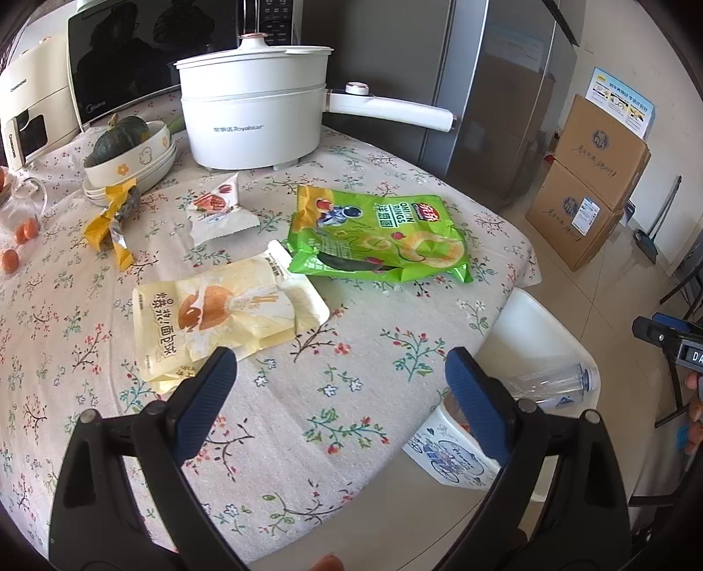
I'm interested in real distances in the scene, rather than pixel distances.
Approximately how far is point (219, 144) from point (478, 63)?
43.1 cm

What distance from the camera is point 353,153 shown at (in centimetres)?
41.6

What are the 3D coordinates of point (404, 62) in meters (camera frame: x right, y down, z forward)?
(0.131, -0.434, 0.410)

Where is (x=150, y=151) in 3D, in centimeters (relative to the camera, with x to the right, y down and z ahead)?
(-26.4, -17.4, 27.8)

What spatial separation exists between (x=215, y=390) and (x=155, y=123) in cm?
44.6

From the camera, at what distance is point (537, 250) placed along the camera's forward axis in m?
0.807

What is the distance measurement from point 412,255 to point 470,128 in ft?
1.190

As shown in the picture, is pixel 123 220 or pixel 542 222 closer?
pixel 123 220

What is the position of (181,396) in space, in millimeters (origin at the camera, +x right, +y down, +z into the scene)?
(-52, 39, 71)

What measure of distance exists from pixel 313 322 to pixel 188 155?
38.8 centimetres

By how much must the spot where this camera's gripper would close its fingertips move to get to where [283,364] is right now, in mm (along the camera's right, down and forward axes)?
(-40, 28, 53)

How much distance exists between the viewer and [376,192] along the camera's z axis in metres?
0.340

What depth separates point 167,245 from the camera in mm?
249

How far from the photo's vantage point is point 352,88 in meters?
0.329

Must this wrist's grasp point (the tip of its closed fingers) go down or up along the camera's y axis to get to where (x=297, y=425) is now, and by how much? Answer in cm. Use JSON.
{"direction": "down", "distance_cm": 6.2}

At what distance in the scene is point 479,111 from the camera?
1.293 ft

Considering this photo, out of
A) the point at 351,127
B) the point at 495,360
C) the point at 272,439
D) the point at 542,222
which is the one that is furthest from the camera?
the point at 542,222

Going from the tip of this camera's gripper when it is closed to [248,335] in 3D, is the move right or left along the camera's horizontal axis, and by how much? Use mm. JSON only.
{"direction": "left", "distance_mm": 65}

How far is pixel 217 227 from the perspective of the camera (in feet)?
0.789

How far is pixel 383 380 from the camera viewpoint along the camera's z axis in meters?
0.181

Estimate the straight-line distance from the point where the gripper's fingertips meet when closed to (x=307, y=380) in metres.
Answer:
0.064

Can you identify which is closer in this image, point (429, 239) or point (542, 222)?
point (429, 239)

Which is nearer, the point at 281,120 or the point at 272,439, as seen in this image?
the point at 272,439

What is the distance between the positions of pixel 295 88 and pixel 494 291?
0.332m

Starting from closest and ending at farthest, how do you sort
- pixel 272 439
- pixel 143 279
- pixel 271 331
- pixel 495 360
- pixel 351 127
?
1. pixel 272 439
2. pixel 271 331
3. pixel 143 279
4. pixel 495 360
5. pixel 351 127

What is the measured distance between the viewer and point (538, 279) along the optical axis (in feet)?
1.116

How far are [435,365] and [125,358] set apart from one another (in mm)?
253
